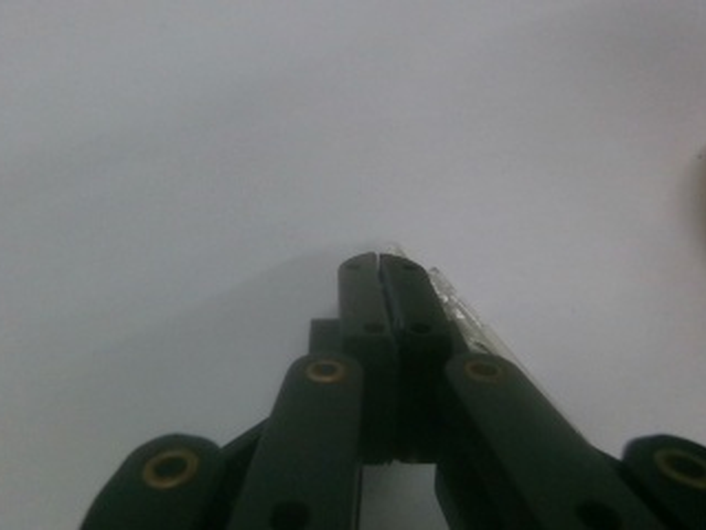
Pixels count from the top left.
- Report the depth value at the spot at (38, 405).
- ~94 millimetres
- What's the distance to the spot at (69, 365) from the camera position?
- ~98 millimetres
- Does the spot at (175, 352) lie farther from the camera than the spot at (676, 71)? Answer yes or no.
- no
- does the spot at (382, 500) exceed 130 millimetres in distance from the camera
Answer yes or no.
- no
- Let me know the depth of the spot at (552, 179).
- ~137 millimetres
- Camera distance of the spot at (409, 208)?
- ~126 millimetres
- Distance from the spot at (382, 500) to the spot at (69, 365)?
- ~69 millimetres
